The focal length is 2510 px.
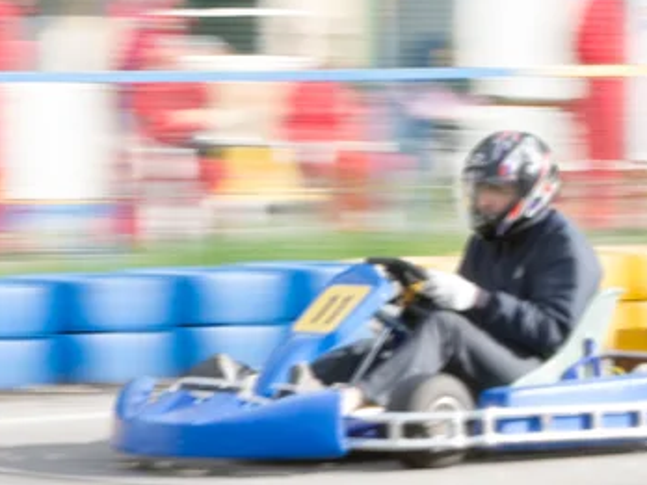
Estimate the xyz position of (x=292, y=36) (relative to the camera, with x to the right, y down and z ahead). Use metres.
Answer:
(-0.16, -1.08, 13.21)

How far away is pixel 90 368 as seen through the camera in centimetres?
1061

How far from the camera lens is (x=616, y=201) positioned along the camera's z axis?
13.1 meters

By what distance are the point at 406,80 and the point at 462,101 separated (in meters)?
0.44

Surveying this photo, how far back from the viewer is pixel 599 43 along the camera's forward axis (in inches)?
551

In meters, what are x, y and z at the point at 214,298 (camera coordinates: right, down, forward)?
(-0.47, 0.24, 10.75)

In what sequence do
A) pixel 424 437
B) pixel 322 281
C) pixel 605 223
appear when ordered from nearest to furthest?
pixel 424 437 < pixel 322 281 < pixel 605 223

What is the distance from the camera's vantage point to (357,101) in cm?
1251

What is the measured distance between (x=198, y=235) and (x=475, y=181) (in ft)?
11.6

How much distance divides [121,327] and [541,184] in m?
2.74

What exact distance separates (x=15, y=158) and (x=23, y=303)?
50.6 inches

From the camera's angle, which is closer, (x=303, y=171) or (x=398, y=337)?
(x=398, y=337)

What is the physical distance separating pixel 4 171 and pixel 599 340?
3.90m

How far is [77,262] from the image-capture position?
11455 mm

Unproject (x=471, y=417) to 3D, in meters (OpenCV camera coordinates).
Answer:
(0.46, 0.55, 7.86)

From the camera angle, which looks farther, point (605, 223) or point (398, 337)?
point (605, 223)

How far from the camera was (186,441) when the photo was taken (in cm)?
766

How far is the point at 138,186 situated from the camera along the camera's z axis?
11674mm

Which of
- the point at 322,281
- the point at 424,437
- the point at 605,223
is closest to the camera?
the point at 424,437

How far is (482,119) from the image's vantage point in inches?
506

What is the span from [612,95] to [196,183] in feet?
8.33

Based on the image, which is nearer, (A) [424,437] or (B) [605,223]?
(A) [424,437]

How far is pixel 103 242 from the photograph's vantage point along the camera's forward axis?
37.8 ft
